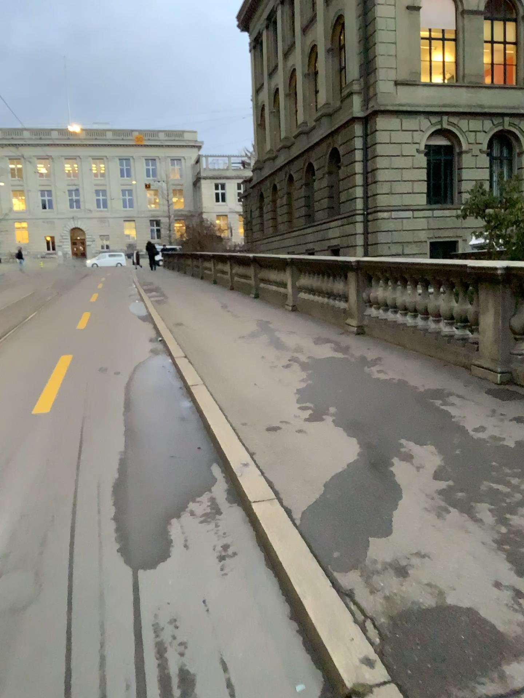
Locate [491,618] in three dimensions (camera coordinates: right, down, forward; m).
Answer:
(0.84, 1.01, 2.12)

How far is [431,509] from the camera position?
2.96m

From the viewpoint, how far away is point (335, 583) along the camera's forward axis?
2396mm

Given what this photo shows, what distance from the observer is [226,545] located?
9.55 ft

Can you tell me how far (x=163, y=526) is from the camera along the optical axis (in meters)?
3.12

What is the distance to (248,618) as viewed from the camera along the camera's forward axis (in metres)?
2.32

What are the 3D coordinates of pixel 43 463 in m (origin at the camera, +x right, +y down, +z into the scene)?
(-1.54, 0.87, 4.12)

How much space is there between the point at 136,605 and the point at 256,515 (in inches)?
33.6

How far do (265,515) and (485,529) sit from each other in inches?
43.0

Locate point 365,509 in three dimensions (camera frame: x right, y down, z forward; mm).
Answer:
(544, 874, 3012)

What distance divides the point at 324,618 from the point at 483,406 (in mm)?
2896

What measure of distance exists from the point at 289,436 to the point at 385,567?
178 cm

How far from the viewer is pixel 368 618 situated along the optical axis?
2.16 metres

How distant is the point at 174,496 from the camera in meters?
3.50

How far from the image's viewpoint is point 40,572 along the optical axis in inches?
107

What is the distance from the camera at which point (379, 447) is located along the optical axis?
3.88 metres
